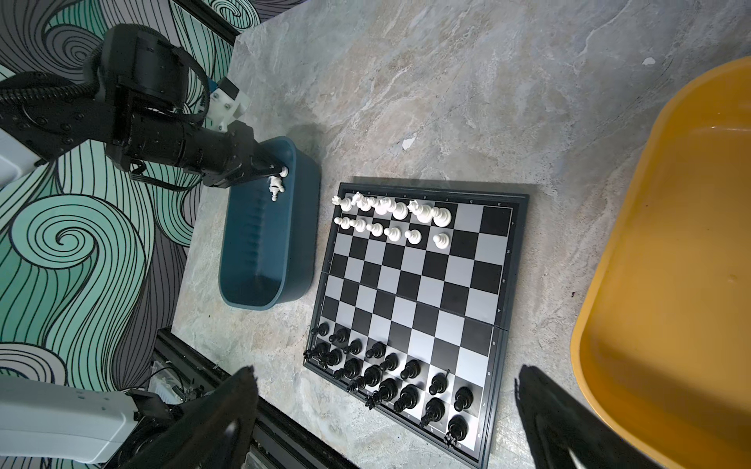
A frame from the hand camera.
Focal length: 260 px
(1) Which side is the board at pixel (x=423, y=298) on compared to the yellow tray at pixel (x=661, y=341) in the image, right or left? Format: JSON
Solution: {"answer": "left"}
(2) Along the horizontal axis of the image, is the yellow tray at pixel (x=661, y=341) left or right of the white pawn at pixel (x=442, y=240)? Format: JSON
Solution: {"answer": "right"}
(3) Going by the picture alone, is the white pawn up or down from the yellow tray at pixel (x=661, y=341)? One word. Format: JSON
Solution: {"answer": "up"}
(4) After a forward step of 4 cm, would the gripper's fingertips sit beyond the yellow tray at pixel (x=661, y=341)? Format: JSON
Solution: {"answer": false}
